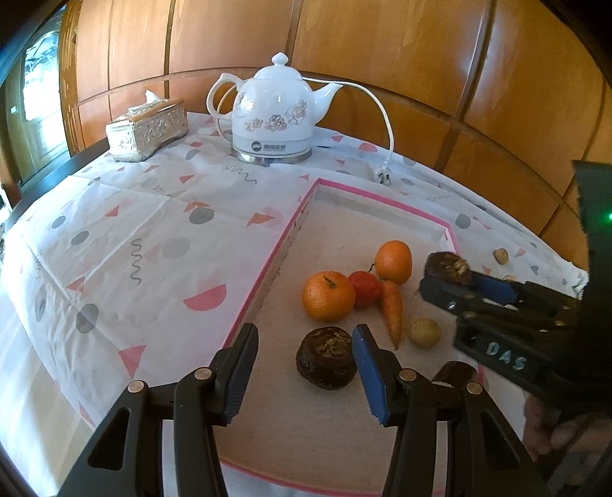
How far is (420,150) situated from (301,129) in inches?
10.60

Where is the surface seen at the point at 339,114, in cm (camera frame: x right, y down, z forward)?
(7.4, -32.2, 42.0)

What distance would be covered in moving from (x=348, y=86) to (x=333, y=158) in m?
0.172

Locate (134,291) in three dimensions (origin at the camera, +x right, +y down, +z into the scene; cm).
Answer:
(-15.1, 2.2, 16.9)

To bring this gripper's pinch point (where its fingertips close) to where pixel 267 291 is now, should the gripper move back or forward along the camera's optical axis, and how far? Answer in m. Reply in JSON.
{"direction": "forward", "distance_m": 0.056}

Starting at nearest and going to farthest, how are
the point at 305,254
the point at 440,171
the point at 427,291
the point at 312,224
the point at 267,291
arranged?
the point at 427,291
the point at 267,291
the point at 305,254
the point at 312,224
the point at 440,171

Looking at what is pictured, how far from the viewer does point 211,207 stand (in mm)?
260

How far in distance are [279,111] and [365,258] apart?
25.6cm

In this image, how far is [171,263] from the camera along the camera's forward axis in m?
0.197

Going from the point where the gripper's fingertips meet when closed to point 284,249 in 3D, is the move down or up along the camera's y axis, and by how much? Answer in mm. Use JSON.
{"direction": "up", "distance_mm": 50}

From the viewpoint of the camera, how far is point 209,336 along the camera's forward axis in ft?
0.516

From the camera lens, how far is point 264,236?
238 mm

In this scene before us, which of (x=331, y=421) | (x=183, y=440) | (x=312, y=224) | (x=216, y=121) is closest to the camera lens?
(x=183, y=440)

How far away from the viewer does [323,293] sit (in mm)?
158

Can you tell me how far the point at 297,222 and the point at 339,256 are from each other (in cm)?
5.4

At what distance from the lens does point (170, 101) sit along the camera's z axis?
35.5cm

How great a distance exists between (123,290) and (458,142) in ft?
1.976

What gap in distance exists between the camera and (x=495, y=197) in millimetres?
405

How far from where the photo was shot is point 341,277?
0.168 metres

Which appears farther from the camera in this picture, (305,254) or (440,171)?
(440,171)

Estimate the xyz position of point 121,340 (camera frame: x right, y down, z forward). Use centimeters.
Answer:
(-14.4, 5.8, 13.6)

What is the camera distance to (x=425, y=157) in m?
0.422

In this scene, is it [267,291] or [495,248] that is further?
[495,248]

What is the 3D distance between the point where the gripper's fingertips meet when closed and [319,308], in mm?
30

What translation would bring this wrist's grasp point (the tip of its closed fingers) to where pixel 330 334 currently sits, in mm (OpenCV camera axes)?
(17, 10, 18)

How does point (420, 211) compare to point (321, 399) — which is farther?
point (420, 211)

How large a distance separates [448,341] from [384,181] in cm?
28.8
